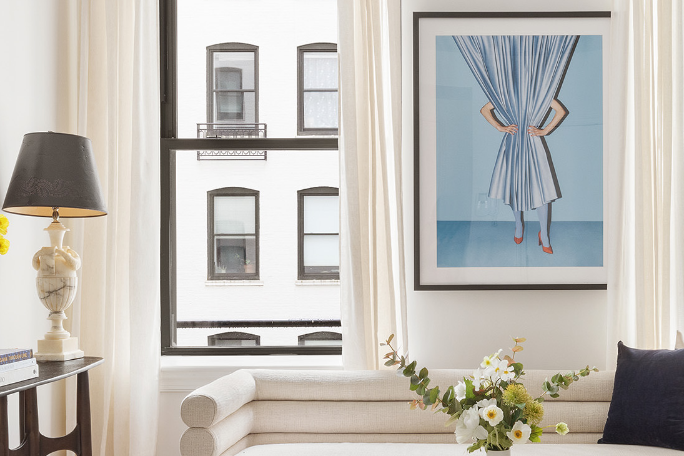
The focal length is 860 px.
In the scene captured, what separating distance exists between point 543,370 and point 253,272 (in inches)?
59.9

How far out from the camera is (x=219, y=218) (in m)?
4.40

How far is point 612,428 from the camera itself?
330 cm

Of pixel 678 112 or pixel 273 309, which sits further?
pixel 273 309

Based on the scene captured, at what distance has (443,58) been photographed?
3.95 meters

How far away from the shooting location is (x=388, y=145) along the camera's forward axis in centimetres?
392

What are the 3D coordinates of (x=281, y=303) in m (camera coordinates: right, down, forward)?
(-0.28, 0.38, 4.35)

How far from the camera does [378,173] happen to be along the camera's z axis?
3909 mm

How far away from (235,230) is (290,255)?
29cm

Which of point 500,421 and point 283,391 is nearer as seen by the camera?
point 500,421

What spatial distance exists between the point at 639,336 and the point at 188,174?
2309 mm

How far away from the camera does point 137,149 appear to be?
4.02 meters

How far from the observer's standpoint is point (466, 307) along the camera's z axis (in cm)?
392

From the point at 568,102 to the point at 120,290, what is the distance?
216 centimetres

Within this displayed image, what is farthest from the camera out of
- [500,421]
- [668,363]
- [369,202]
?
[369,202]

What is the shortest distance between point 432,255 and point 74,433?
1.65m

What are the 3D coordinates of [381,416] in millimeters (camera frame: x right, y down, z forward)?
(174, 799, 3619)

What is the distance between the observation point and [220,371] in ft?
13.4

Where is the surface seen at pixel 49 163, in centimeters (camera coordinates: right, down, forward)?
(-105, -23, 338)

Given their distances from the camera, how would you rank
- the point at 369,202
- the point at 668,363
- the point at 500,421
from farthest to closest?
the point at 369,202 > the point at 668,363 > the point at 500,421

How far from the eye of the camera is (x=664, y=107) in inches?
146

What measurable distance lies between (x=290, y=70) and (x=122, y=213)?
107cm

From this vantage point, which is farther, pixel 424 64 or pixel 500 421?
pixel 424 64
